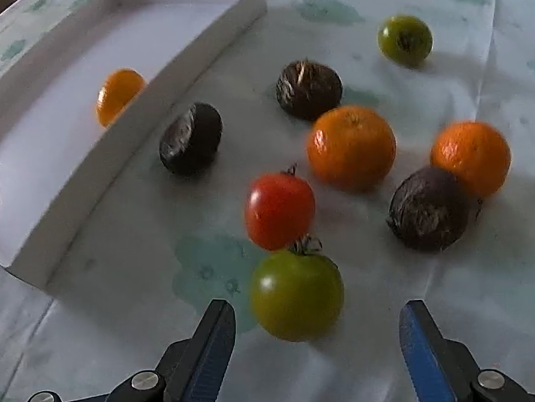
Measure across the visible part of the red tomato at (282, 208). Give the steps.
Physical size ~ 3.1 cm
Opposite edges: (244, 208), (315, 208)
Size in pixels = 315 - 244 = 71 px
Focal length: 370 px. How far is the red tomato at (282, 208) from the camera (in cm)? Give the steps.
Distance = focal length * physical size / size in pixels = 370 * 3.1 / 71 = 16.2 cm
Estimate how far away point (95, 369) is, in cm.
14.1
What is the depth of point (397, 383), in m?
0.136
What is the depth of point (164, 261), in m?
0.170
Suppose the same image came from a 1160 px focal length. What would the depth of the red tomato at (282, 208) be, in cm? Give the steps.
Distance = focal length * physical size / size in pixels = 1160 * 3.1 / 71 = 50.6 cm
